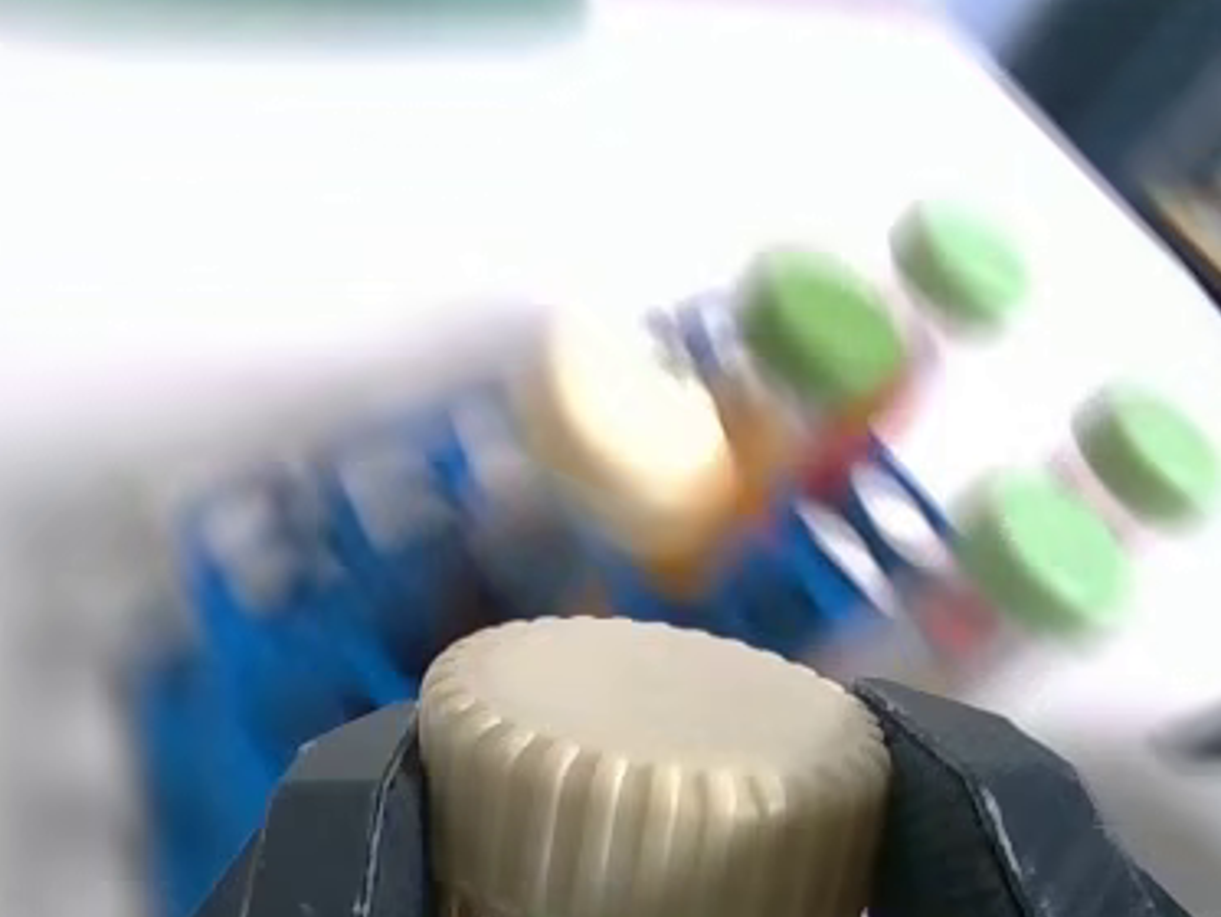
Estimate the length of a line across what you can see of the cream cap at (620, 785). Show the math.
Actual span ≈ 3.1 cm
Endpoints: (422, 743), (877, 841)
Span in pixels = √((877 − 422)² + (841 − 743)²) = 465 px
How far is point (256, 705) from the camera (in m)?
0.233
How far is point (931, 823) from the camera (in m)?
0.080
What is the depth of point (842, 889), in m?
0.085
